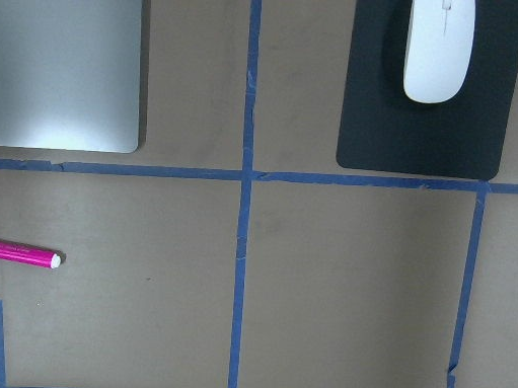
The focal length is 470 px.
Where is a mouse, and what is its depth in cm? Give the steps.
Location: (439, 51)
Opposite edges: (405, 47), (470, 54)
Apparent size = sqrt((470 - 405)**2 + (54 - 47)**2) = 65 px
Actual size ~ 6.0 cm
Distance from the camera = focal length * actual size / apparent size = 470 * 6.0 / 65 = 43.4 cm
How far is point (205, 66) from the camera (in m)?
0.440
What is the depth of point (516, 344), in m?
0.507
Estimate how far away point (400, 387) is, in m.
0.513
